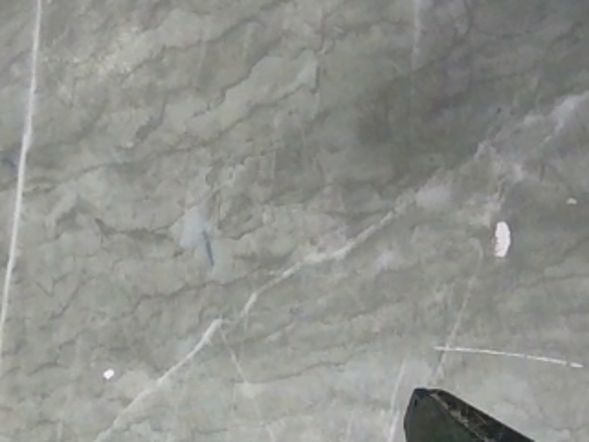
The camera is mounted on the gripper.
**Question:** Tell me if the surface at (466, 360) is beyond 300mm from the camera.
A. Yes
B. No
**Answer:** B. No

**Question:** Tell me if the surface at (342, 187) is beyond 400mm from the camera.
A. Yes
B. No
**Answer:** B. No

**Question:** Tell me if the surface at (279, 367) is beyond 510mm from the camera.
A. No
B. Yes
**Answer:** A. No

**Question:** Tell me if the surface at (366, 345) is beyond 400mm from the camera.
A. Yes
B. No
**Answer:** B. No

**Question:** Tell me if the surface at (477, 169) is beyond 90mm from the camera.
A. No
B. Yes
**Answer:** B. Yes

